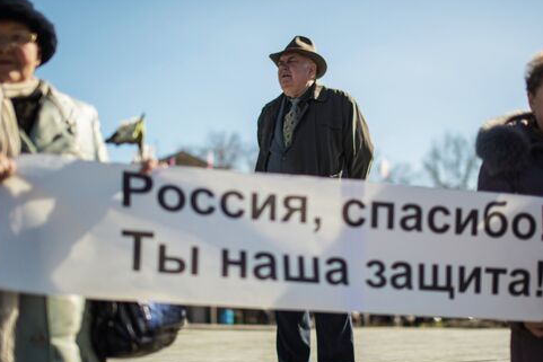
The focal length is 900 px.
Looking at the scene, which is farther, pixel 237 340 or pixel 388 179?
pixel 388 179

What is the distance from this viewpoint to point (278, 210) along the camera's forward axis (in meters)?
3.22

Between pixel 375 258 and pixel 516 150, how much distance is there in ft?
2.20

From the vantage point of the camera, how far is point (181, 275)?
10.0 ft

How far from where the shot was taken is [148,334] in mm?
2899

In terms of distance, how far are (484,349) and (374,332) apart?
371 centimetres

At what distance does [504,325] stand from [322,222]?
2980 cm

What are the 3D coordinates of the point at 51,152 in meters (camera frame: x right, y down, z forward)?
(-0.71, -0.09, 2.93)

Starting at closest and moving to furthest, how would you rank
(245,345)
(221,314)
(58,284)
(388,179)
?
(58,284) → (245,345) → (221,314) → (388,179)

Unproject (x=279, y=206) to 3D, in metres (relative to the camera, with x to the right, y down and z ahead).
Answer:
(0.03, 0.09, 3.22)

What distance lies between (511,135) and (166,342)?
148cm

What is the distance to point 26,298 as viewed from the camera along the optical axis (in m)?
2.82

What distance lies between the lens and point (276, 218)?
10.5ft

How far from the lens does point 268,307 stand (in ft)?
10.2

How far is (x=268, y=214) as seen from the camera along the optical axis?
320cm

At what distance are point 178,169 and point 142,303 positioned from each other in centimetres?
48

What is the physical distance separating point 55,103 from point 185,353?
5502 mm

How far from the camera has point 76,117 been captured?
297 centimetres

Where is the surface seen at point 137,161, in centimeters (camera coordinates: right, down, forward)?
(-46, -7, 309)

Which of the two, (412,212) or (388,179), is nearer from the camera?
(412,212)

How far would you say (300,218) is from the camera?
3231 mm

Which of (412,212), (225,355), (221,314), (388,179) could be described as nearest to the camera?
(412,212)

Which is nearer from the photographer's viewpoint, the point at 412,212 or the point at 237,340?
the point at 412,212
